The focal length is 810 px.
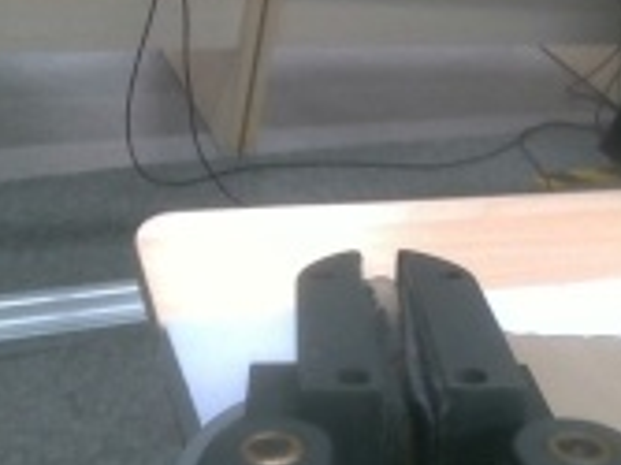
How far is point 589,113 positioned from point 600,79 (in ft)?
0.37

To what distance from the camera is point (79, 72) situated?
5.715 ft

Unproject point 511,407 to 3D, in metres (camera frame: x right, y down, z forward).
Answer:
(0.020, 0.017, 0.080)

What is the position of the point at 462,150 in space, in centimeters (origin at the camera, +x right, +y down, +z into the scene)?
(34.8, -18.5, 185.6)

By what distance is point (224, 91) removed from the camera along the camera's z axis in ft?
5.23

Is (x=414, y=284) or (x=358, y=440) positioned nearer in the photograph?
(x=358, y=440)

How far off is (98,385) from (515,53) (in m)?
1.67

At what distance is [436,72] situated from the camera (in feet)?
7.02

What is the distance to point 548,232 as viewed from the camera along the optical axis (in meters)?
0.48

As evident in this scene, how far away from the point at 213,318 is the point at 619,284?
0.22 metres

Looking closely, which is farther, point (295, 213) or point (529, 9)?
point (529, 9)

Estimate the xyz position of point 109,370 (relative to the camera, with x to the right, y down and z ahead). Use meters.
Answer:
(-0.288, 0.199, 1.150)

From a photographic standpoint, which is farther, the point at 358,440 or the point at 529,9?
the point at 529,9

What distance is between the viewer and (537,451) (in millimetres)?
71

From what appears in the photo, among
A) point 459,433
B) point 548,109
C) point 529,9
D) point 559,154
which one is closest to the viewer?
point 459,433

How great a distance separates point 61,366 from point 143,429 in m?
0.16

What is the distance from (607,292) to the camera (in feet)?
1.34

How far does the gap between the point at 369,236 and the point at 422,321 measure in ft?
1.15

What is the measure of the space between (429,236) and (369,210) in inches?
1.44

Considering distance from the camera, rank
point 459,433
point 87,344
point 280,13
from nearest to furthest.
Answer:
1. point 459,433
2. point 87,344
3. point 280,13

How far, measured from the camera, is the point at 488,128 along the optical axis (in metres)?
1.96

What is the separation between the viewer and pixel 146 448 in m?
1.06

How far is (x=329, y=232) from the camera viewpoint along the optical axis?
1.434 ft
